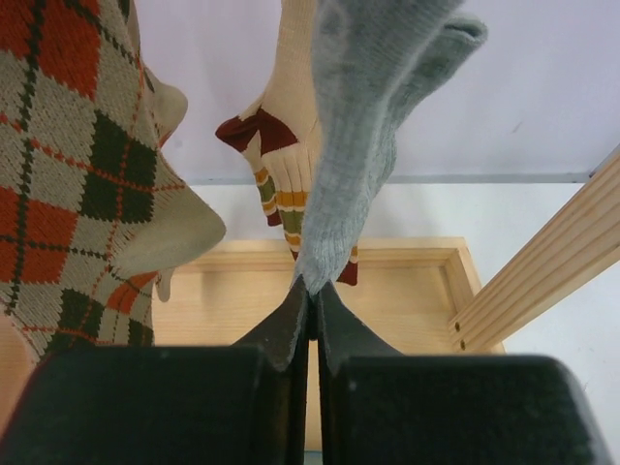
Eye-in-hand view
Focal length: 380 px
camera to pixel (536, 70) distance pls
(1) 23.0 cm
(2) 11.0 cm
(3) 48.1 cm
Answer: 3
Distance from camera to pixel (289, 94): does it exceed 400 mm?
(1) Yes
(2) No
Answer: 2
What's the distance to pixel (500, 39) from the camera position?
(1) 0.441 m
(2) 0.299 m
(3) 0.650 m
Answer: 1
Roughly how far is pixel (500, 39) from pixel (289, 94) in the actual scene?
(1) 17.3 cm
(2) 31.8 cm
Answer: 2
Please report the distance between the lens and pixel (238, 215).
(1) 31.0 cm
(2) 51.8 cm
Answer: 2
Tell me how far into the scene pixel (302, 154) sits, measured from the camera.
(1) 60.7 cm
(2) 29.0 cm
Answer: 2
